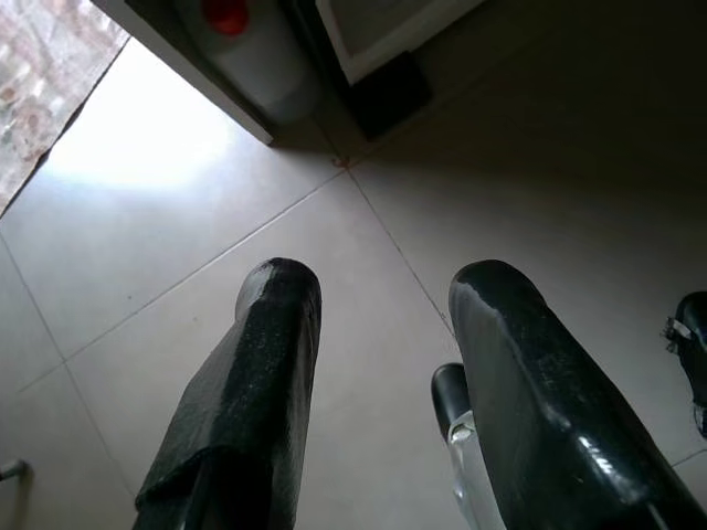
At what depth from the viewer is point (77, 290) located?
757 millimetres

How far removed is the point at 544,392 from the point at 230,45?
513 mm

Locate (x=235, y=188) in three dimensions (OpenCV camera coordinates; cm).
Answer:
(-19.5, -12.2, 70.8)

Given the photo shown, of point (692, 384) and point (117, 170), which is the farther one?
point (117, 170)

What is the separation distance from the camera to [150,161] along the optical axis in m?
0.737

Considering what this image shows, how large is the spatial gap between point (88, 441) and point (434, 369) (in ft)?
1.950

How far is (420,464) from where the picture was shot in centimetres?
63.7

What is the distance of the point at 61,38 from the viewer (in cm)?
77.1

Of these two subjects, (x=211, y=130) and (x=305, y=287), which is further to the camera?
(x=211, y=130)

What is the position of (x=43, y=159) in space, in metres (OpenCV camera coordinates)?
(-0.553, -0.185, 0.776)

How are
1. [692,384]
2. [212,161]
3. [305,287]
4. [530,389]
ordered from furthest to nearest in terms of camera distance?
[212,161] → [692,384] → [305,287] → [530,389]

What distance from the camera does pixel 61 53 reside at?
0.770 metres

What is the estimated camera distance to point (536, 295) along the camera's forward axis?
0.261 ft

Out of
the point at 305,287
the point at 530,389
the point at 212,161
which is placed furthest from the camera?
the point at 212,161

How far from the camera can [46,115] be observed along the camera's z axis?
77.4 cm

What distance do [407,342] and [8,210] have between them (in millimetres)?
737

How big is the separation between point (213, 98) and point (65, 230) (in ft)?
1.412

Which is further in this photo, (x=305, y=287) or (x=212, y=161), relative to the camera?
(x=212, y=161)

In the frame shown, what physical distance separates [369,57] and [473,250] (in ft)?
0.983

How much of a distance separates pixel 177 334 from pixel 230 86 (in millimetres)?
397

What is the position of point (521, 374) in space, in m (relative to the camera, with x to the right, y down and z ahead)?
(0.023, 0.016, 0.064)

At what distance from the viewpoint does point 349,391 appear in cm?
66.0

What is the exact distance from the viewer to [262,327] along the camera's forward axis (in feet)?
0.222
